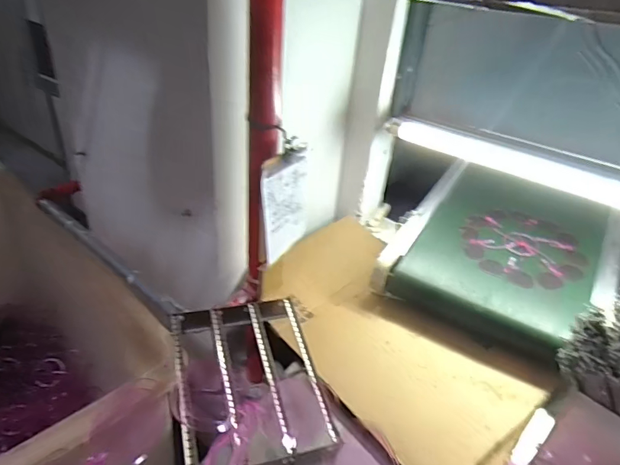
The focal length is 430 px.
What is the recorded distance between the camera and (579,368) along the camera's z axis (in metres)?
0.597

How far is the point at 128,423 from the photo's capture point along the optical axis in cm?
74.4

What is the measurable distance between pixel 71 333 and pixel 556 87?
6.066 ft

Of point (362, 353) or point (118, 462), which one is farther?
point (362, 353)

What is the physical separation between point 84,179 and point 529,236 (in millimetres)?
1205

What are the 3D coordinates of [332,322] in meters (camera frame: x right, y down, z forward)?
(0.051, 0.204, 0.992)

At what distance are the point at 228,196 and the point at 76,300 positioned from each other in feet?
2.871

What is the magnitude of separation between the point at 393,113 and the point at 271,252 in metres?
0.531

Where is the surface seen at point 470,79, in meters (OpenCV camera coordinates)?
(0.617, -0.587, 1.669)

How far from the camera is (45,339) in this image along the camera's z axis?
1.411 meters

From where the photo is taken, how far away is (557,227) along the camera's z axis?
3.562 ft

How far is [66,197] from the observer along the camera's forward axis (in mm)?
1219

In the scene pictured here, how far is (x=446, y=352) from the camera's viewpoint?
92.8 centimetres

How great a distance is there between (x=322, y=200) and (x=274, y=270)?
1.155ft

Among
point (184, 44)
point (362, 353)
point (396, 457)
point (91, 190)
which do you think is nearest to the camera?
point (396, 457)

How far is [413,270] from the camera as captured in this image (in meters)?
1.016

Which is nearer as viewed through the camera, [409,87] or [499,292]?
[499,292]

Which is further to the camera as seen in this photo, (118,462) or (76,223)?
(76,223)

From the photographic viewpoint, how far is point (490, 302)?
956mm

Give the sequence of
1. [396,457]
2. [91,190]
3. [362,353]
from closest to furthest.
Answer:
1. [396,457]
2. [362,353]
3. [91,190]

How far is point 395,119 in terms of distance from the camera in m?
1.091

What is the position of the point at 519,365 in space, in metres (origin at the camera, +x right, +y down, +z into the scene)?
(0.426, 0.270, 0.884)

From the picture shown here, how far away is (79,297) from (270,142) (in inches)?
39.48
